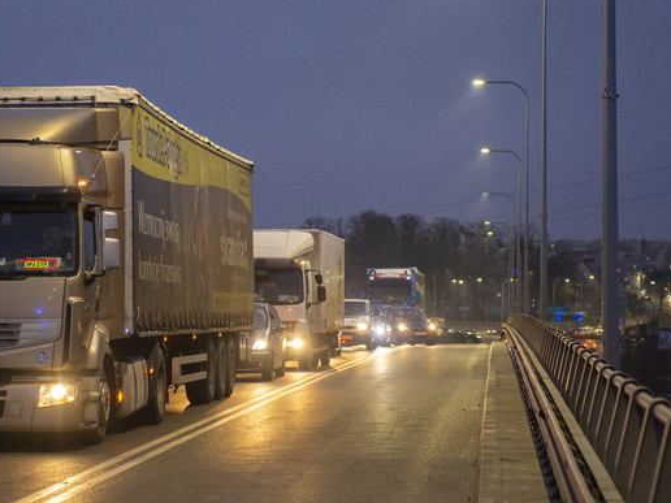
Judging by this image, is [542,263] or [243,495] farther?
[542,263]

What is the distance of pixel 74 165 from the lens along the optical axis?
14.2m

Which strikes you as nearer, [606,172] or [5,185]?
[5,185]

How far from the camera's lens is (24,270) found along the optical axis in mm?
13710

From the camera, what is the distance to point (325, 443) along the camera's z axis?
50.1ft

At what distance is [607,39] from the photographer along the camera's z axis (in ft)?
57.9

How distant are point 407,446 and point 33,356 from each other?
15.1 feet

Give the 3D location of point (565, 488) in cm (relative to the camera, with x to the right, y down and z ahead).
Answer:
(152, 157, 853)

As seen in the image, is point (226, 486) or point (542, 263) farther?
point (542, 263)

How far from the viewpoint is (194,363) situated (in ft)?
64.8

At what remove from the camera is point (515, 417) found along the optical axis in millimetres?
18371

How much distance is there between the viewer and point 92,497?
10.6 m

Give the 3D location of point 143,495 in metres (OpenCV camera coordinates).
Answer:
(-1.65, 2.10, 10.79)

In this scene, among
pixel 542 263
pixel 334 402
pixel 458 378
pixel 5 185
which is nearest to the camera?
pixel 5 185

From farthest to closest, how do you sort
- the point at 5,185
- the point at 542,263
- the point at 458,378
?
the point at 542,263, the point at 458,378, the point at 5,185

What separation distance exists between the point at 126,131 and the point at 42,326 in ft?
9.50

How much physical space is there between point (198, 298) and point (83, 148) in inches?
203

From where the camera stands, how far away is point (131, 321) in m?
15.4

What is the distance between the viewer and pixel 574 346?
1515 cm

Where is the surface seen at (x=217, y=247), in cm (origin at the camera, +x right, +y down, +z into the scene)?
(-197, -6, 2100)

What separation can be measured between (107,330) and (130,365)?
3.95ft

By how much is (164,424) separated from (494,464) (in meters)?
6.42

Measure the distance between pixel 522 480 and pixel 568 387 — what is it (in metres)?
3.04
